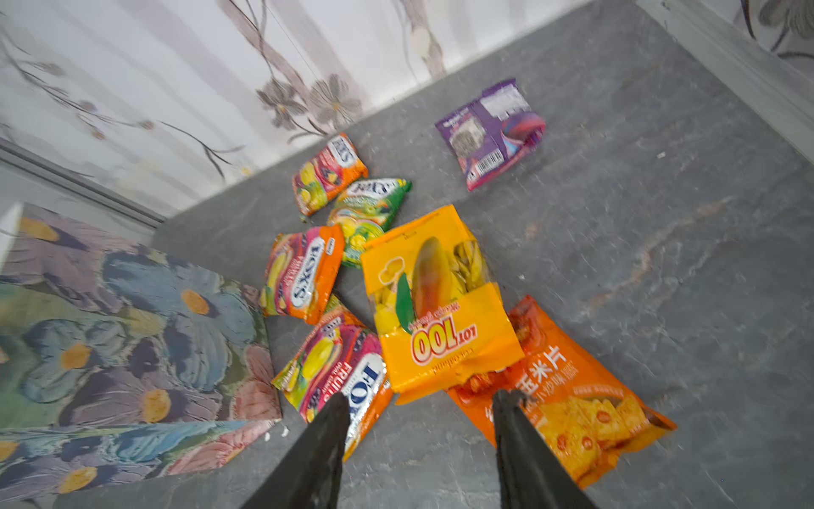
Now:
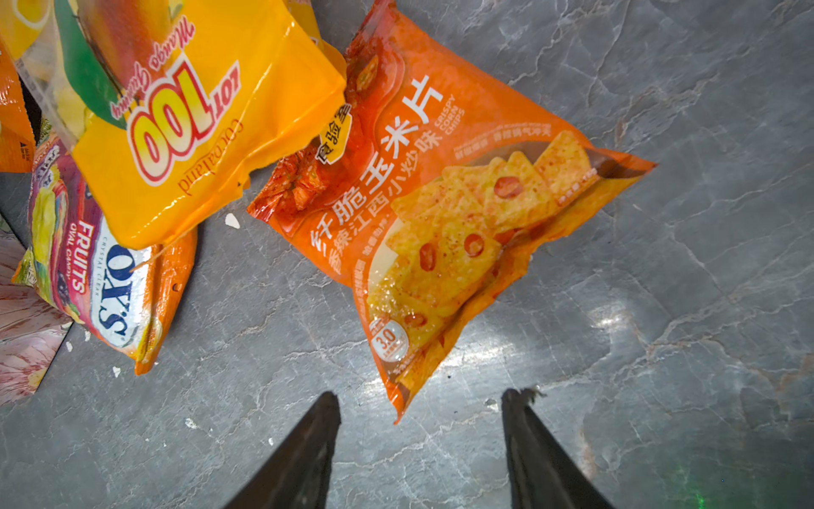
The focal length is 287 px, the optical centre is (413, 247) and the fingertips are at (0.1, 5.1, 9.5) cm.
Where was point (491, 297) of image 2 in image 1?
[595, 477]
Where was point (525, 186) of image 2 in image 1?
[612, 419]
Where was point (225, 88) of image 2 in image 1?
[466, 332]
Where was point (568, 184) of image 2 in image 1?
[635, 424]
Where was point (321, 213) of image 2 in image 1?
[490, 398]
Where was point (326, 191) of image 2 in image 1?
[492, 385]
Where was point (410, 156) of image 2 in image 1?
[548, 384]
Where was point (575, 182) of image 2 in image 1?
[638, 424]
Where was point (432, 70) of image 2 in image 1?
[560, 344]
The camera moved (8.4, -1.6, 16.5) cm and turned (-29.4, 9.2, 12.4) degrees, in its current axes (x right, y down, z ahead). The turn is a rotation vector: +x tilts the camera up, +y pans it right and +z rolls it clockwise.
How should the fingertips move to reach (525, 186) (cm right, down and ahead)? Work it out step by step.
Same point in image 1: (612, 419)
Lens distortion: small, but non-square pixels can throw off triangulation
Depth by eye ≈ 10.4 cm
Right of the camera ≈ 4.0 cm
Down from the camera ≈ -2.0 cm
From the fingertips = (right, down, depth) − fingertips = (4.0, -2.0, 10.4) − (0.1, 5.1, 9.5) = (3.9, -7.1, 0.9) cm
Between the fingers? no
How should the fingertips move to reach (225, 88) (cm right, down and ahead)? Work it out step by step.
Same point in image 1: (466, 332)
Lens distortion: small
Without the rotation = (466, 332) rotated by (29.4, -9.2, -12.4) degrees = (419, 174)
Parallax in x = 419 − 225 = 194 px
Pixels from centre = 419 − 413 = 6 px
Depth = (focal length × move right − pixels from centre × move ahead) / parallax = (287 × 8.4 − 6 × 16.5) / 194 = (2410.8 − 99) / 194 = 2311.8 / 194 = 11.9 cm
Right of the camera ≈ -7.8 cm
Down from the camera ≈ -6.1 cm
From the fingertips = (right, down, depth) − fingertips = (-7.8, -6.1, 11.9) − (0.1, 5.1, 9.5) = (-7.9, -11.2, 2.4) cm
Between the fingers? no
